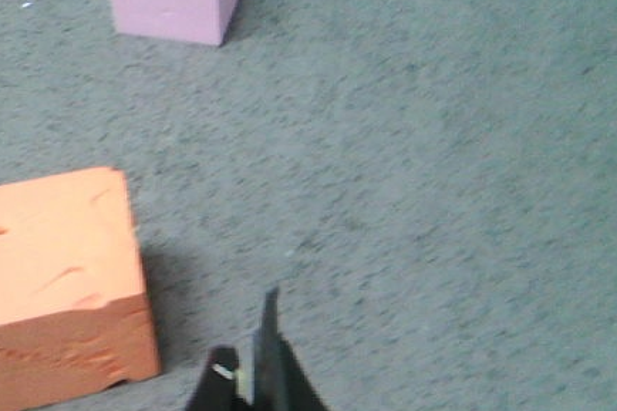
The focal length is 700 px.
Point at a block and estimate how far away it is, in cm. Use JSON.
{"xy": [41, 302], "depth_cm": 22.3}
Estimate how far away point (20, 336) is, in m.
0.226
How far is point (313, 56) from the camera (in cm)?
39.6
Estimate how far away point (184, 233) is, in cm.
31.5
